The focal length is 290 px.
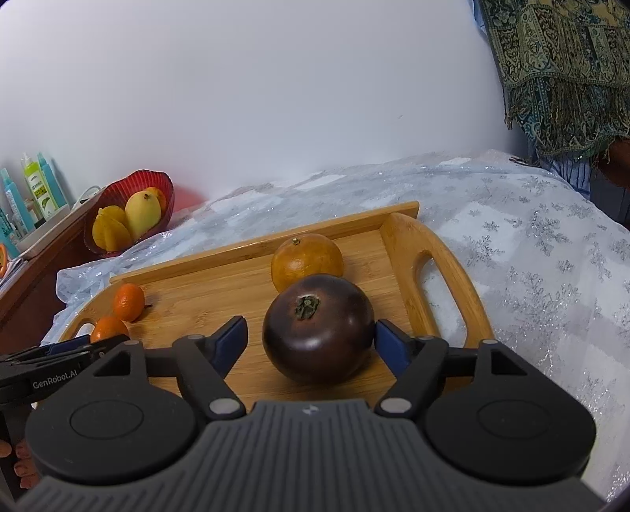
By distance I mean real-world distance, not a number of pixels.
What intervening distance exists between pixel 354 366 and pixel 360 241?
0.466 feet

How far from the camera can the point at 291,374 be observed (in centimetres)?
15.0

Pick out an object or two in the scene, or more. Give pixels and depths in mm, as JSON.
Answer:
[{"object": "red bowl", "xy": [165, 189], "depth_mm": 516}, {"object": "yellow-orange citrus", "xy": [306, 260], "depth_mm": 197}, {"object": "dark purple fruit", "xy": [319, 331], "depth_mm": 143}, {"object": "wooden tray", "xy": [204, 292], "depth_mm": 270}]

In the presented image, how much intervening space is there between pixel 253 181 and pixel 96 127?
447mm

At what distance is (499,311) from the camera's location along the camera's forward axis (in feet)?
0.55

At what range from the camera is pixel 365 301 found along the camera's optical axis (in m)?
0.16

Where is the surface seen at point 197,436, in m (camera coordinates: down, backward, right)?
(0.038, -0.048, -0.023)

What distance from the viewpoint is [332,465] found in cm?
4.1

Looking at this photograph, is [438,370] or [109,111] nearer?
[438,370]

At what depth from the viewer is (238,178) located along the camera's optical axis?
612 millimetres

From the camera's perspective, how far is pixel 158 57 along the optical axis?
45.3 centimetres

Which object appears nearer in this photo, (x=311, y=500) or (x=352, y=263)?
(x=311, y=500)

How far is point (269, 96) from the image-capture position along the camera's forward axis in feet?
1.68

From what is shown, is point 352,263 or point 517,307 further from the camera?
point 352,263

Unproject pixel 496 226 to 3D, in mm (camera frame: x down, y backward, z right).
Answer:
(-25, -245, 179)

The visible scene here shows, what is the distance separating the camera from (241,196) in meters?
0.55

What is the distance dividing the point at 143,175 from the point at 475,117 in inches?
28.10

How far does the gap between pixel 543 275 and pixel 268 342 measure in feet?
0.69
